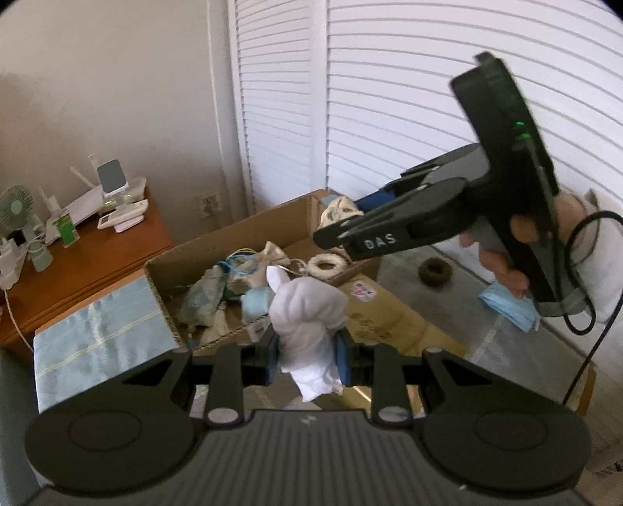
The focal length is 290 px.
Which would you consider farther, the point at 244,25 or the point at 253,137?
the point at 253,137

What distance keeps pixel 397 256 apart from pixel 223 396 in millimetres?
343

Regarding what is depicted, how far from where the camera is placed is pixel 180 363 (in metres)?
0.082

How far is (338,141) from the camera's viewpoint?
479mm

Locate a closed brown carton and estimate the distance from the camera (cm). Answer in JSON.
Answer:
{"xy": [389, 315], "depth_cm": 23.7}

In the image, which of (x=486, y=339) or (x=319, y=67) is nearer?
(x=486, y=339)

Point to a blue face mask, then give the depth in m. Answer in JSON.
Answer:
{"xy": [510, 308], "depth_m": 0.277}

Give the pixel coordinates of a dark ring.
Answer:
(434, 271)

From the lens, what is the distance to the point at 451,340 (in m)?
0.216

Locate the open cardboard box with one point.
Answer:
(163, 288)

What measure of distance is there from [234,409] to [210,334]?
0.746 feet

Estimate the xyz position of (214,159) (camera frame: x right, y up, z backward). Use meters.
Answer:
(-0.307, 0.339, -0.881)

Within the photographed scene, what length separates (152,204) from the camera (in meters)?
0.642

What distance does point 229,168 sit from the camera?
92.1cm

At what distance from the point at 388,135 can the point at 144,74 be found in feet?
2.274

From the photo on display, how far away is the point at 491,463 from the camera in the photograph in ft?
0.119

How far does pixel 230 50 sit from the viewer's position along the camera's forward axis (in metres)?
0.666

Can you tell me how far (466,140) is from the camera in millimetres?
296

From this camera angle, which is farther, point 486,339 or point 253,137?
point 253,137

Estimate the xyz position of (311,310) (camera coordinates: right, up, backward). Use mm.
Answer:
(1, -23, -133)

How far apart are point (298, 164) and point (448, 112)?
42.1cm
